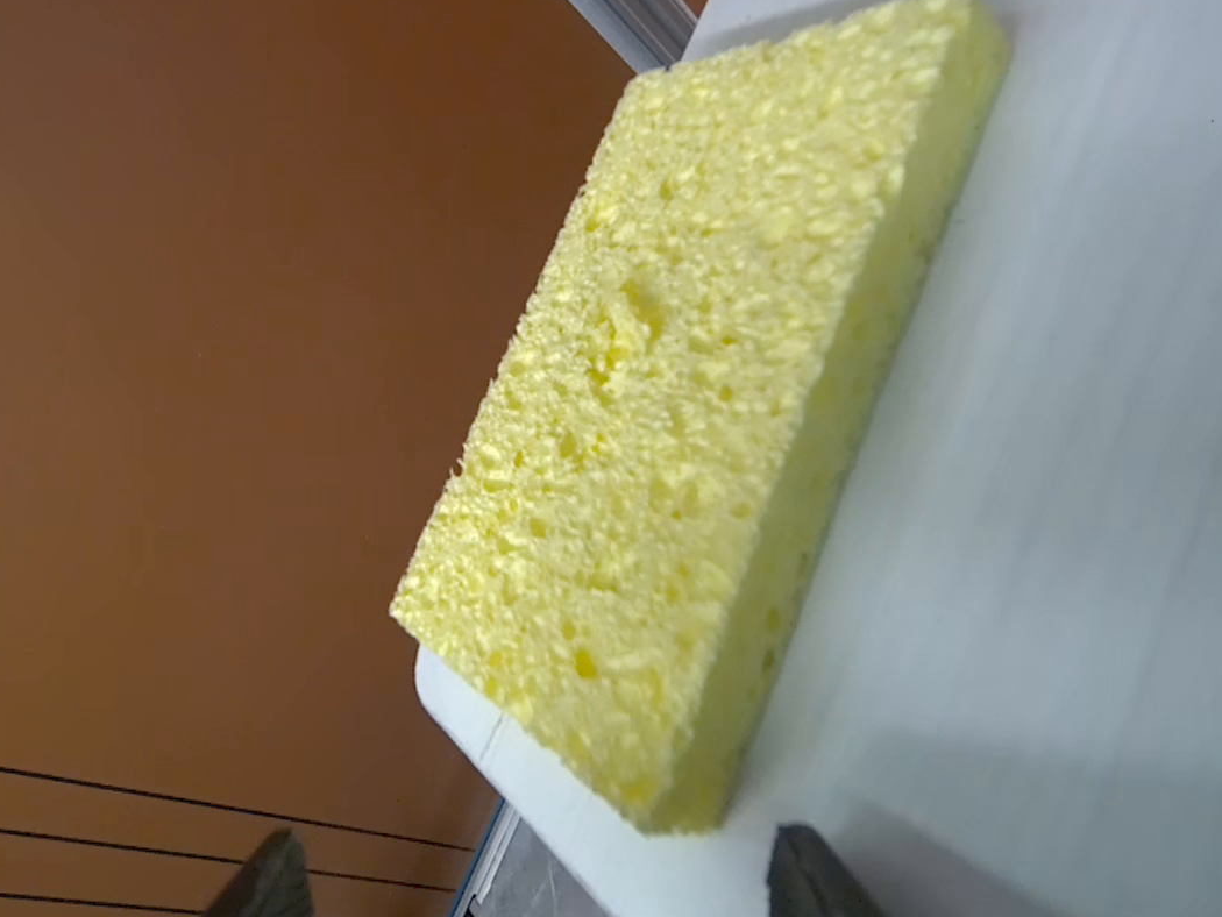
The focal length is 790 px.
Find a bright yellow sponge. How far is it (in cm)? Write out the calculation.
Location: (606, 575)
Endpoints: (544, 744), (818, 27)
Span in pixels = √((818 − 544)² + (744 − 27)²) = 768 px
True span ≈ 11.9 cm
Distance = focal length × true span ÷ span in pixels = 790 × 11.9 ÷ 768 = 12.2 cm
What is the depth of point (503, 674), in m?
0.130
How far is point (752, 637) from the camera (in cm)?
10.5
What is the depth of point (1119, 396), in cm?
9.2
